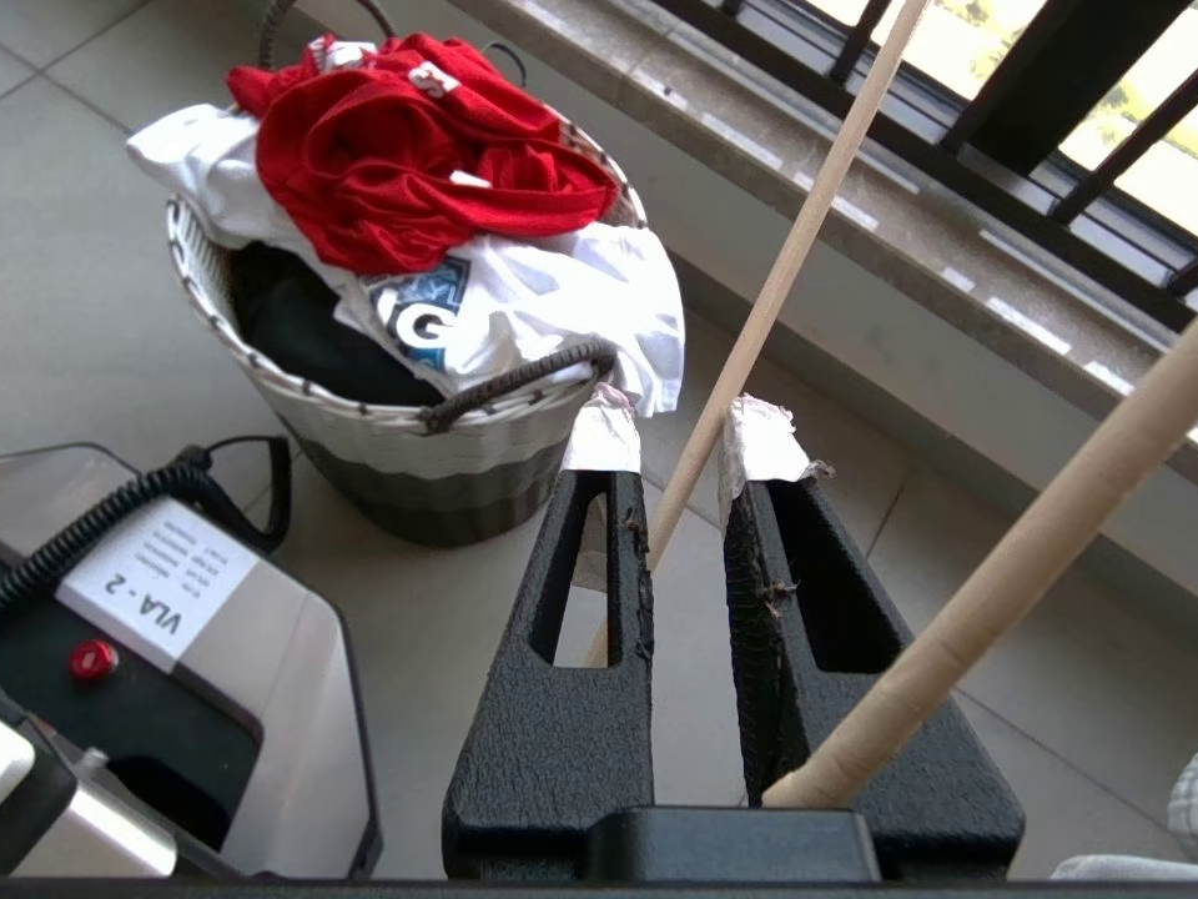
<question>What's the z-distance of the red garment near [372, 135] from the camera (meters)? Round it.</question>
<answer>0.57 meters</answer>
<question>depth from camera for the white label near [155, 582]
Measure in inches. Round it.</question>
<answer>23 inches</answer>
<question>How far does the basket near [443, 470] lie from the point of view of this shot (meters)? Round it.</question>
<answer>0.65 meters</answer>
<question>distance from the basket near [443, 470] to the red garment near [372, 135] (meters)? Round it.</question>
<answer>0.25 meters</answer>
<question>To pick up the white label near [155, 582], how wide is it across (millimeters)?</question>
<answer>98 millimeters</answer>
